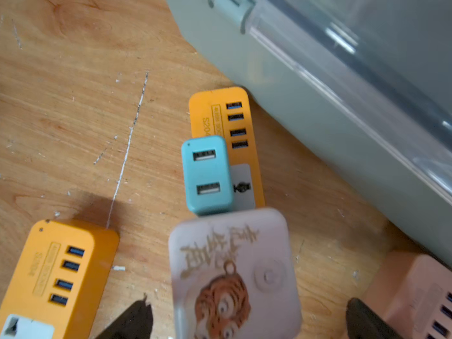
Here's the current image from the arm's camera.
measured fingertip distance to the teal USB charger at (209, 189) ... 6 cm
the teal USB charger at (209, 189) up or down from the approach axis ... up
